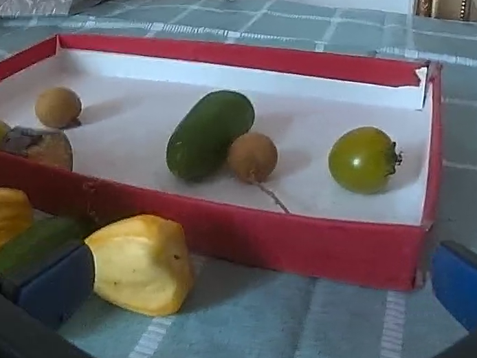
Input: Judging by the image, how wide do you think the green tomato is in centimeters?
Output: 3.3
